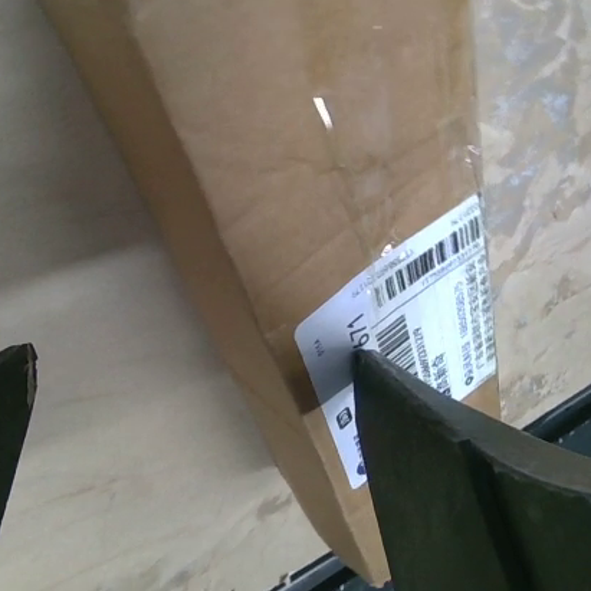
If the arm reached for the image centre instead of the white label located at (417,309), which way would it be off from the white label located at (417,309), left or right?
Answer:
left
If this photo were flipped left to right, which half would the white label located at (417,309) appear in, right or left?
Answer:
left
